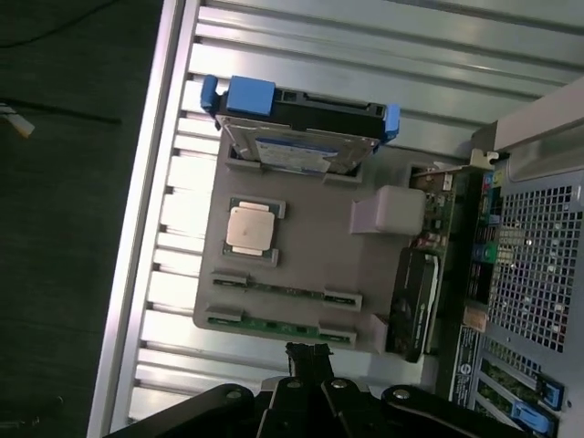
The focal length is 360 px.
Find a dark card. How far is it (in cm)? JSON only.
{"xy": [414, 302], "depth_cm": 29.3}
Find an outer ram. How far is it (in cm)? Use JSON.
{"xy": [274, 325], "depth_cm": 34.8}
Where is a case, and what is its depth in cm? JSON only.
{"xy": [537, 275], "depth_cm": 26.1}
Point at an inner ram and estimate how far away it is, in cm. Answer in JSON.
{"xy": [284, 290], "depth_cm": 35.4}
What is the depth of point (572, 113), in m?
0.229
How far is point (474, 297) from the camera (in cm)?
33.6
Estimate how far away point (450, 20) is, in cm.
37.8
